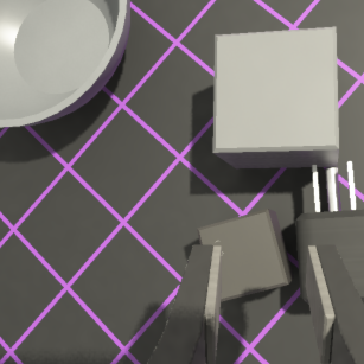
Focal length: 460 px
How much distance separates the camera from the cube seen at (x=249, y=252) (centimetres)?

16.0 cm.

How far from the camera would you say the bowl seen at (x=24, y=18) is (centimetres)?

22.8 cm.

What's the depth to the block seen at (x=276, y=99) (centimetres)?

14.7 cm.

the plug seen at (x=348, y=238) further from lens than the point at (x=137, y=162)

No.

What is the distance between the camera and the point at (x=274, y=81) (centimetres)?

14.8 cm.

Which one is less deep in the scene, the point at (x=277, y=139) or the point at (x=200, y=134)?

The point at (x=277, y=139).

Measure the straight-line distance from the cube seen at (x=249, y=252) to the plug seen at (x=348, y=238). I need it in centimetres.

3.5 cm.

